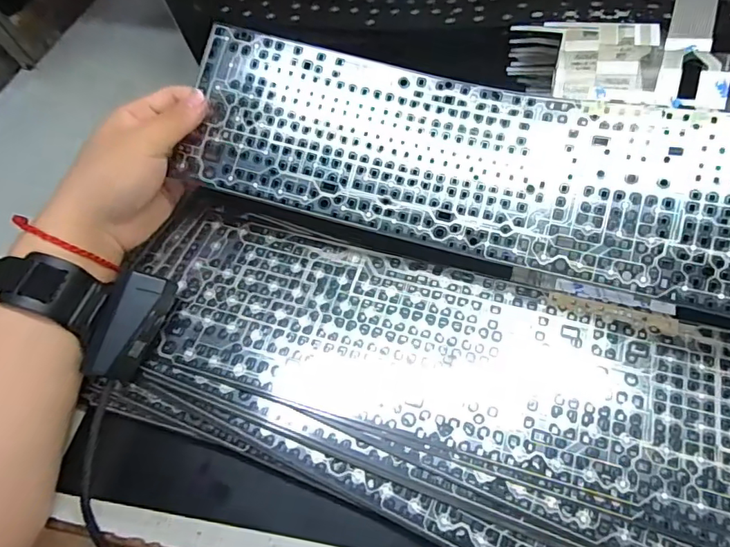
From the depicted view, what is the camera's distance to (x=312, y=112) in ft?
1.176

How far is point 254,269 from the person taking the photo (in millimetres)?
388

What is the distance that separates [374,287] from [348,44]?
0.211 m

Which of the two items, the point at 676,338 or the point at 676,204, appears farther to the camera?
the point at 676,338

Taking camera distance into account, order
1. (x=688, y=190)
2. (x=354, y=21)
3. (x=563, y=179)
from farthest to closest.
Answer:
(x=354, y=21) → (x=563, y=179) → (x=688, y=190)

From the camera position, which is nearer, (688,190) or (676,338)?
(688,190)

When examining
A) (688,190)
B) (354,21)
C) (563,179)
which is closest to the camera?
(688,190)

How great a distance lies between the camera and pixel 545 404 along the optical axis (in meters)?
0.310

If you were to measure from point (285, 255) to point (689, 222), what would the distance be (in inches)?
11.11

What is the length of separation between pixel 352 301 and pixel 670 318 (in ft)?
0.727

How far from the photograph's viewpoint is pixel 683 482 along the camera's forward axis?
276 millimetres

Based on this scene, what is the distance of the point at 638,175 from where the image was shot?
0.945ft

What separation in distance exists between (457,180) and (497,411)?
0.155 m

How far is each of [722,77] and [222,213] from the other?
37.9 cm

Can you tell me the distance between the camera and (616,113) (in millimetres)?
299

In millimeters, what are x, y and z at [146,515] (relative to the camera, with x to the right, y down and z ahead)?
(-134, 150, 342)

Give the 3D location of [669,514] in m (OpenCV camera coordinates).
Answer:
(0.174, 0.137, 0.272)

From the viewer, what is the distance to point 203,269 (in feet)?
1.297

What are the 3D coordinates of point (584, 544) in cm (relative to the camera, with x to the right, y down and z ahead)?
(12.5, 15.2, 27.7)

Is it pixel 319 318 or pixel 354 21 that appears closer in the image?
pixel 319 318

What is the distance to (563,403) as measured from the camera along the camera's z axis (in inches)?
12.13

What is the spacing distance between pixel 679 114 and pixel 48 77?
0.598 meters

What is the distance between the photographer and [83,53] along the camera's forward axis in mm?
542
